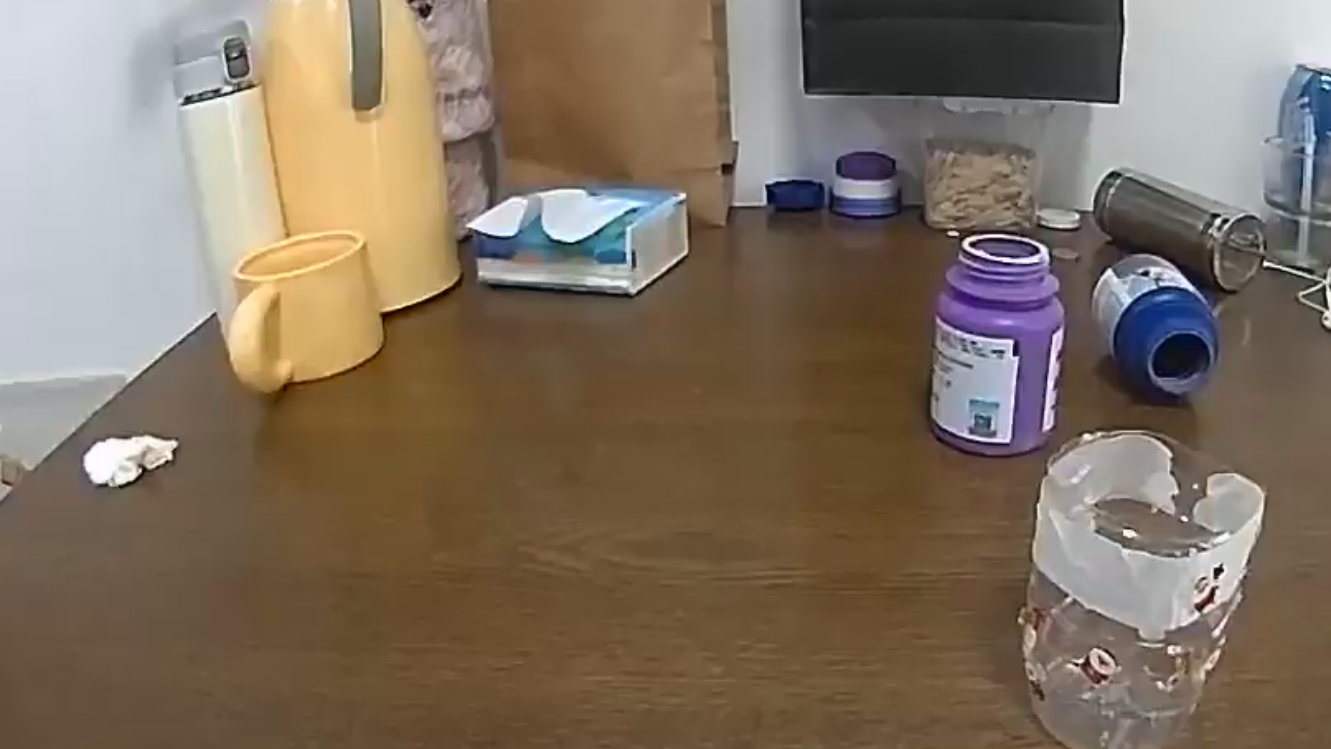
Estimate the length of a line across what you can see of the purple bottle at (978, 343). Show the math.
Real size ≈ 6.4 cm
Endpoints: (930, 340), (1063, 349)
Size in pixels = √((1063 - 930)² + (349 - 340)²) = 133 px
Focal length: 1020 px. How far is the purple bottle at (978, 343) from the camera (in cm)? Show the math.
Distance from the camera = focal length × real size / size in pixels = 1020 × 6.4 / 133 = 49.1 cm
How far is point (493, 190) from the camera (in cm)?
86.6
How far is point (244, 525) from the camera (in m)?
0.454
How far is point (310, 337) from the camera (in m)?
0.584
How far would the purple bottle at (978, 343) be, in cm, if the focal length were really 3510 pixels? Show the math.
Distance from the camera = focal length × real size / size in pixels = 3510 × 6.4 / 133 = 168.9 cm
